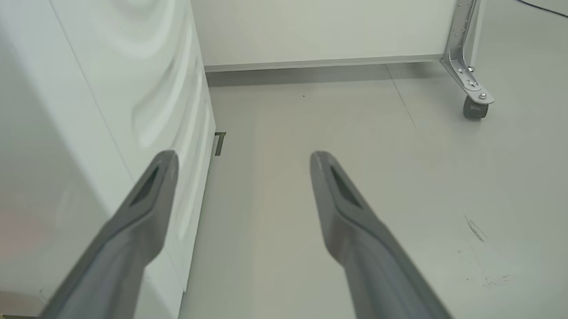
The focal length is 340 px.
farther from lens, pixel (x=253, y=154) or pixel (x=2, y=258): pixel (x=253, y=154)
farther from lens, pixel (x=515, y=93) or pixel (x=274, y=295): pixel (x=515, y=93)
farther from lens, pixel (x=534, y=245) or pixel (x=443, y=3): pixel (x=443, y=3)
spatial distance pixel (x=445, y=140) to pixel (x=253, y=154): 39cm
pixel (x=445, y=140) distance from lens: 74cm
